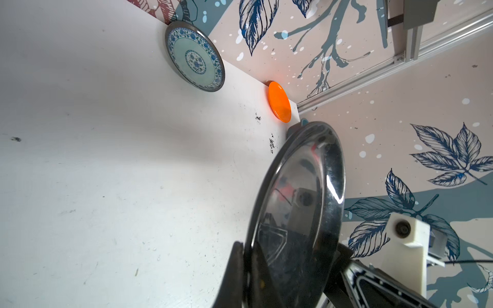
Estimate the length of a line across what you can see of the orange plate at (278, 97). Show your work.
Physical size ~ 15.1 cm
Opposite edges: (271, 82), (287, 122)
Size in pixels = sqrt((287 - 271)**2 + (122 - 82)**2) = 43 px
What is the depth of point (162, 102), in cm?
31.1
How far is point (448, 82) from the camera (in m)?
0.540
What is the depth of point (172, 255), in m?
0.264
